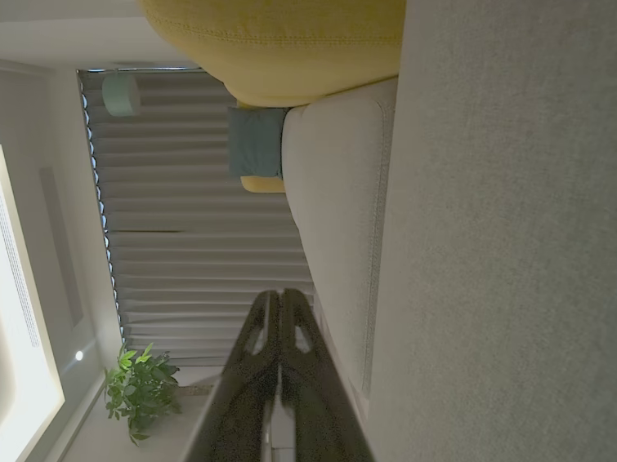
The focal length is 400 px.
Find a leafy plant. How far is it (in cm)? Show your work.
Location: (140, 389)
Edge pixels: (106, 396), (175, 392)
Size in the image = √((175 − 106)² + (396 − 392)²) = 69 px
Physical size ≈ 59.8 cm
Depth = focal length × physical size ÷ size in the image = 400 × 59.8 ÷ 69 = 346.7 cm
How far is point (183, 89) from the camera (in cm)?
348.9
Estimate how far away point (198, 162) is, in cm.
370.5
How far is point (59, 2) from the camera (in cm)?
159.6
